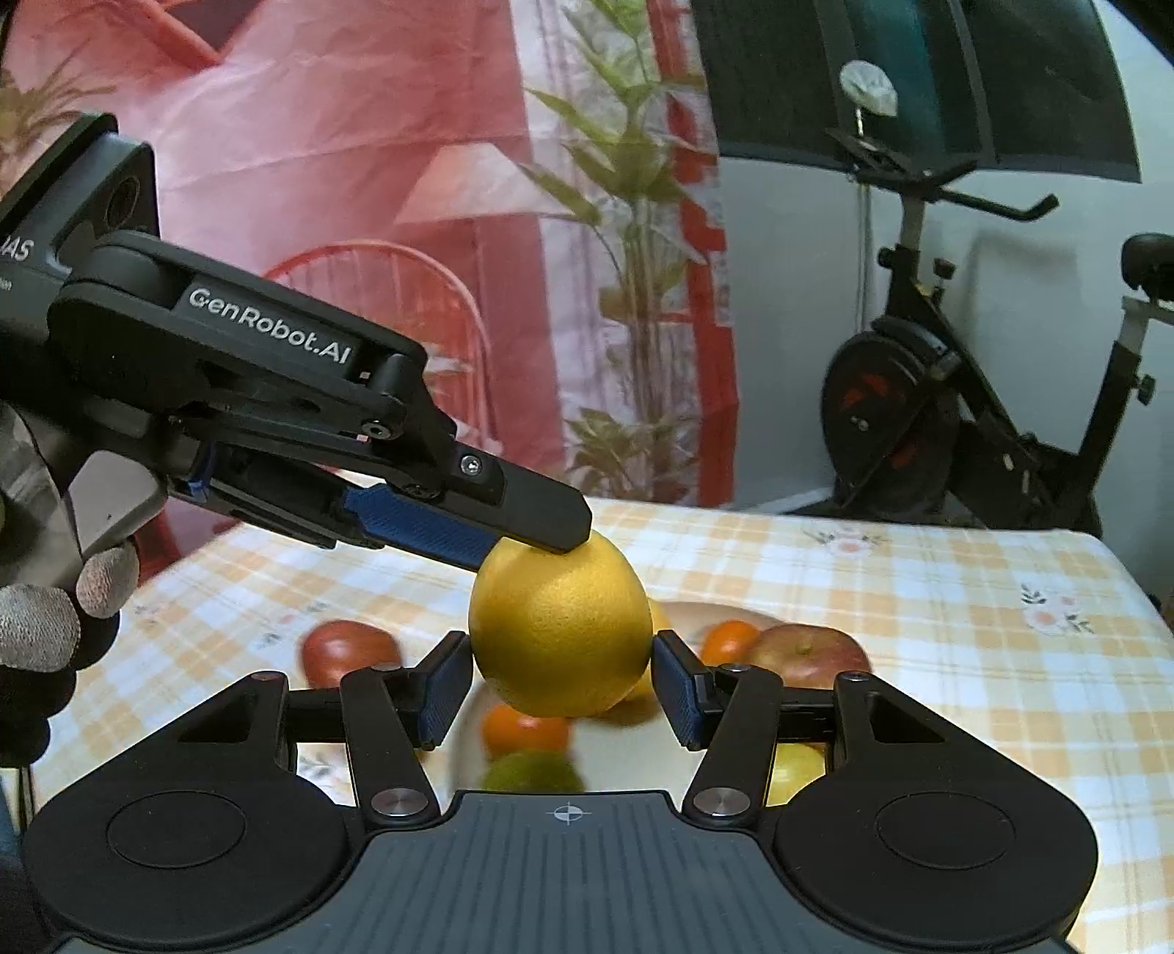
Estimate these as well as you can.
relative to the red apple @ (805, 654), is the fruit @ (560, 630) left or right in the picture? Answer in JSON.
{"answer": "left"}

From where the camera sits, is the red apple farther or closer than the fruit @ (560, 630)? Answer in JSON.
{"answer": "farther"}

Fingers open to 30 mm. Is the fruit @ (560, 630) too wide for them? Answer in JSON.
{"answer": true}

